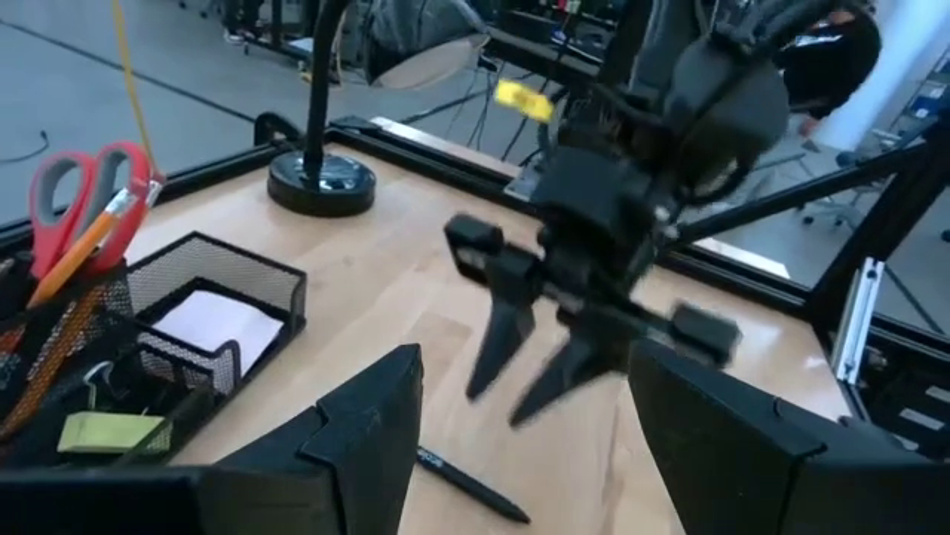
Measure how far the red-handled scissors seen at [57, 231] is from the gripper's fingertips. Measure in m. No need to be exact. -> 0.28 metres
What side-to-side motion aligns the claw with the black pen? Measure in m. No need to be exact. -> left: 0.04 metres
wrist view, how much up or down to line the jaws with the black pen? Measure in m. No need to be exact. -> down: 0.17 metres
